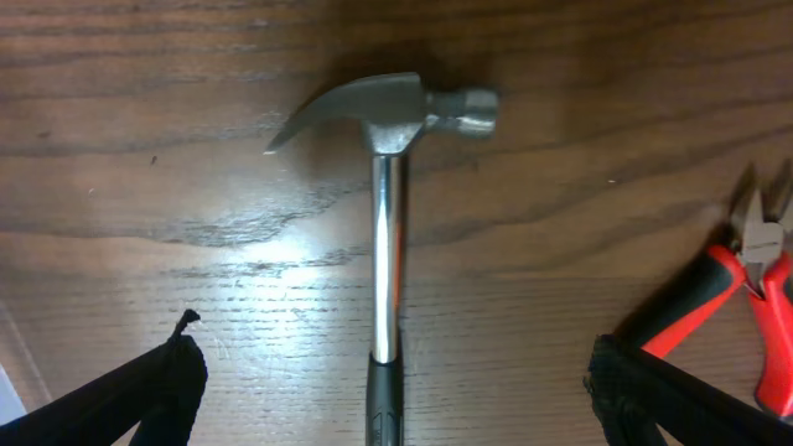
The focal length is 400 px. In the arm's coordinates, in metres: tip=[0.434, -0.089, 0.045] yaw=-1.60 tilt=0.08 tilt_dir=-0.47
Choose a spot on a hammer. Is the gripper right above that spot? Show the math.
Hammer: pixel (387, 223)
Spot straight below the gripper: (388, 269)
Offset right in the picture ≈ 0.000 m
Offset up in the picture ≈ 0.017 m
Picture right, in the arm's axes = (cos(yaw), sin(yaw)) = (cos(-1.60), sin(-1.60)) = (-0.029, -1.000)
Picture up, in the arm's axes = (-sin(yaw), cos(yaw)) = (1.000, -0.029)
Move = offset right × picture right + offset up × picture up = 0.000 × (-0.029, -1.000) + 0.017 × (1.000, -0.029) = (0.017, 0.000) m
Target = tip + move = (0.434, -0.089) + (0.017, 0.000) = (0.451, -0.089) m
Length of the move = √(0.017² + 0.000²) = 0.017 m
Lined up (within 0.02 m)? 0.017 < 0.02, so yes
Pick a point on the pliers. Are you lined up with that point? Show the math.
Pliers: pixel (731, 285)
Spot straight below the gripper: (388, 269)
Offset right in the picture ≈ 0.117 m
Offset up in the picture ≈ -0.003 m
Picture right, in the arm's axes = (cos(yaw), sin(yaw)) = (cos(-1.60), sin(-1.60)) = (-0.029, -1.000)
Picture up, in the arm's axes = (-sin(yaw), cos(yaw)) = (1.000, -0.029)
Move = offset right × picture right + offset up × picture up = 0.117 × (-0.029, -1.000) + (-0.003) × (1.000, -0.029) = (-0.006, -0.117) m
Target = tip + move = (0.434, -0.089) + (-0.006, -0.117) = (0.428, -0.206) m
Length of the move = √((-0.006)² + (-0.117)²) = 0.117 m
Lined up (within 0.02 m)? 0.117 ≥ 0.02, so no
